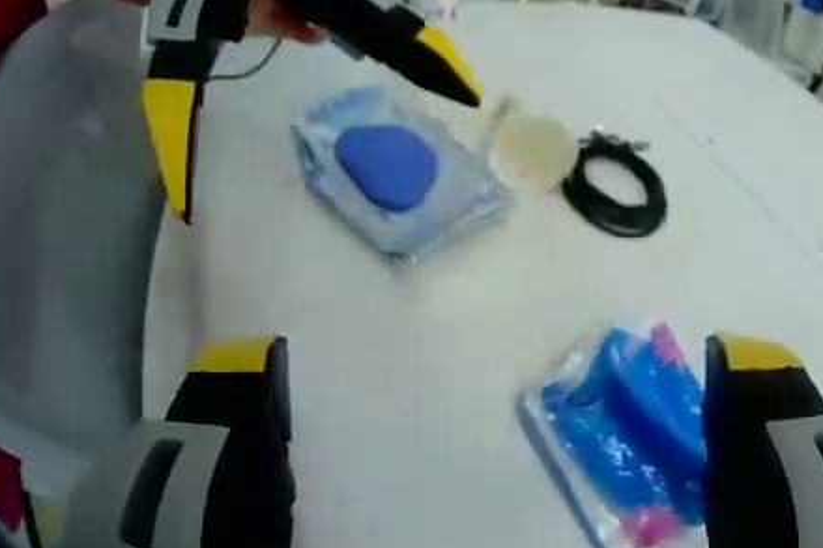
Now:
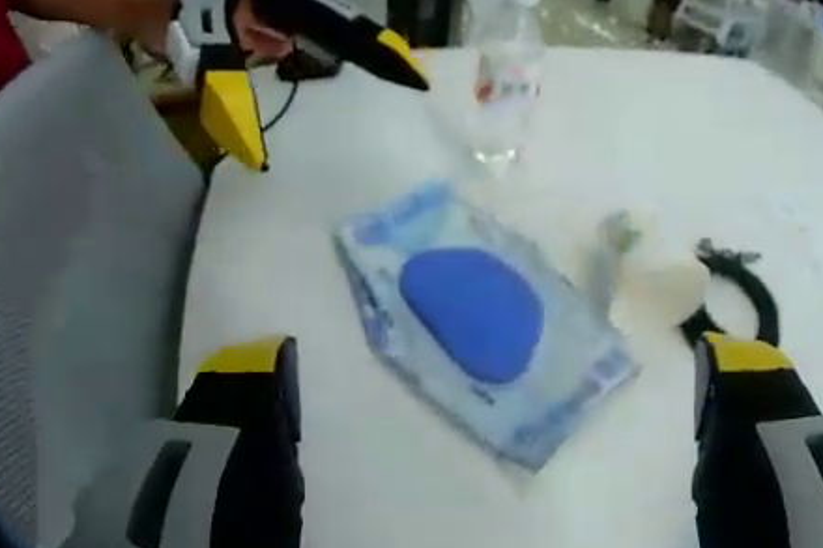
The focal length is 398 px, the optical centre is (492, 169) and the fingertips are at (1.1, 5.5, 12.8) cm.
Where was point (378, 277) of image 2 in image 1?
[319, 143]
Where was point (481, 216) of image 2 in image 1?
[404, 106]
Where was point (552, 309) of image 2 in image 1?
[446, 163]
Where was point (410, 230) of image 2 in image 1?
[347, 114]
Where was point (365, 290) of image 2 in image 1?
[308, 152]
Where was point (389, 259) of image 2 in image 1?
[329, 132]
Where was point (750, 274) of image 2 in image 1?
[640, 159]
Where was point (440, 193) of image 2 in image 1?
[373, 91]
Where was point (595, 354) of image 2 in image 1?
[475, 193]
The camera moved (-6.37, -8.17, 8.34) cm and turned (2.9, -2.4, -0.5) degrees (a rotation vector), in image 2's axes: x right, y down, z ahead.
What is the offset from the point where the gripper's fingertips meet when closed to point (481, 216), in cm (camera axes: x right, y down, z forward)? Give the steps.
Match in image 1: (404, 106)
Lens distortion: small
With the camera's turn undone = (404, 106) rotated by (-2.9, 2.4, 0.5) degrees = (422, 126)
Disparity in y = 126 - 216 = -90 px
Pixels from centre = 126 - 169 = -43 px
Depth = (focal length * move down - pixels from centre * move ahead) / disparity = (398 * (-8.17) - (-43) * 8.34) / (-90) = (-3251.66 - (-358.62)) / (-90) = -2893.04 / (-90) = 32.1 cm
Right of the camera = (x - centre x) * depth / focal length = (481 - 492) * 32.1 / 398 = -0.9 cm
Down from the camera = (y - centre y) * depth / focal length = (216 - 169) * 32.1 / 398 = 3.8 cm
Offset = (right, down, depth) - fingertips = (-0.9, 3.8, 32.1) - (1.1, 5.5, 12.8) = (-2.0, -1.7, 19.3) cm
Between the fingers? no
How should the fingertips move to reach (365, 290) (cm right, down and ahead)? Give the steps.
Match in image 1: (308, 152)
Lens distortion: too large to triangulate
Depth: about 24.9 cm
Right of the camera: about -8.5 cm
Down from the camera: about 8.2 cm
Offset = (right, down, depth) - fingertips = (-8.5, 8.2, 24.9) - (1.1, 5.5, 12.8) = (-9.6, 2.7, 12.1) cm
Between the fingers? no
